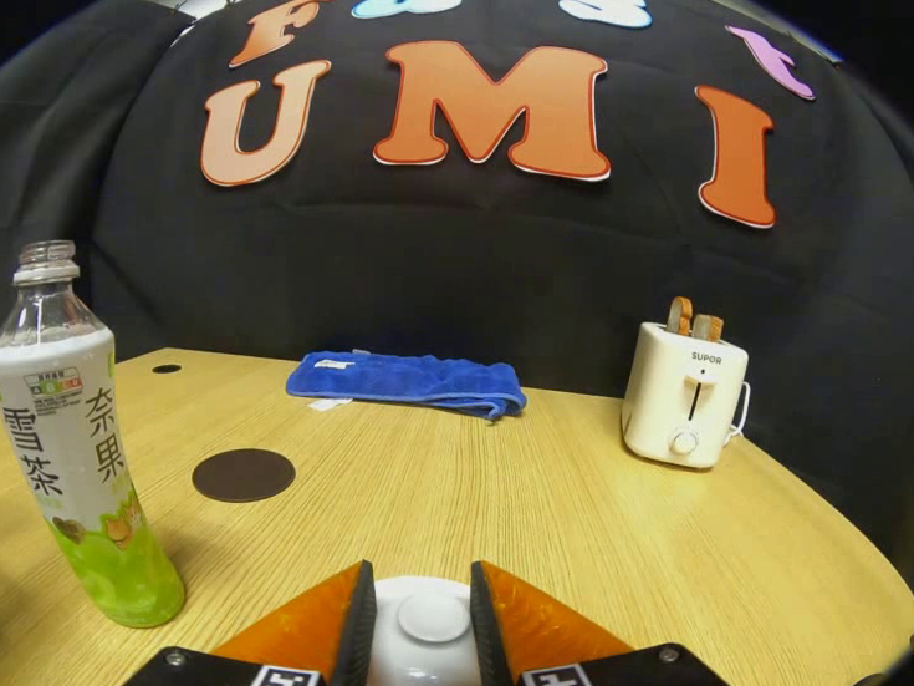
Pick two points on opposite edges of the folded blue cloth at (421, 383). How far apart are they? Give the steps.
Physical size ≈ 33.1 cm
Opposite edges: (294, 370), (525, 395)
Apparent size = √((525 − 294)² + (395 − 370)²) = 232 px
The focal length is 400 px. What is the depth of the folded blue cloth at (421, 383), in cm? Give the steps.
Distance from the camera = focal length × physical size / apparent size = 400 × 33.1 / 232 = 57.1 cm
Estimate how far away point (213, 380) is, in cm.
55.9
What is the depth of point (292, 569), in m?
0.205
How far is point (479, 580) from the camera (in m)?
0.127
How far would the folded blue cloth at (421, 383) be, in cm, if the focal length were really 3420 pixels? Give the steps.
Distance from the camera = focal length × physical size / apparent size = 3420 × 33.1 / 232 = 487.9 cm
